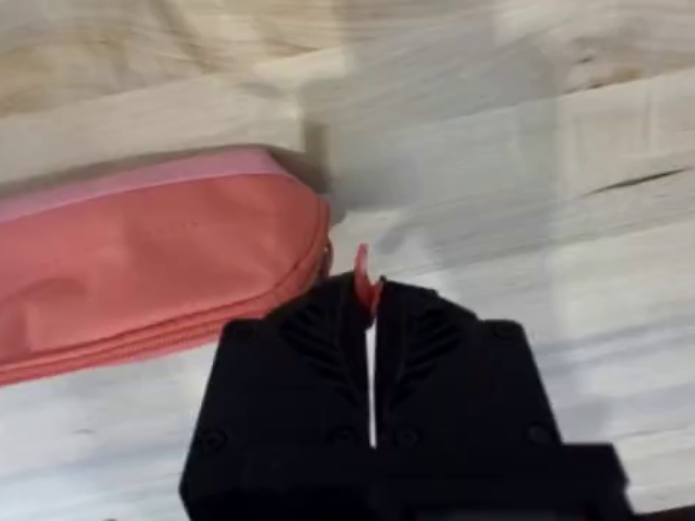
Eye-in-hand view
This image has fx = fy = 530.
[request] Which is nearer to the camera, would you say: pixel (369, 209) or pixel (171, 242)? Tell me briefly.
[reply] Pixel (171, 242) is nearer the lens.
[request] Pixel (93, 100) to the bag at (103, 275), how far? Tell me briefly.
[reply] That's roughly 85 millimetres.
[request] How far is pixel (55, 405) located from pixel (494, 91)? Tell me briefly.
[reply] About 335 millimetres, straight-line.
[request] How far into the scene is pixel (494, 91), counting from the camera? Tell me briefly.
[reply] Pixel (494, 91) sits about 259 millimetres away.
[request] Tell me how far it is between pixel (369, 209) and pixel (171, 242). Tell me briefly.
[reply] I'd say 107 millimetres.
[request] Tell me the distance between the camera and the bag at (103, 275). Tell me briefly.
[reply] Somewhere near 232 millimetres.
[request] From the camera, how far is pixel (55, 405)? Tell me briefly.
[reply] Estimated at 359 millimetres.
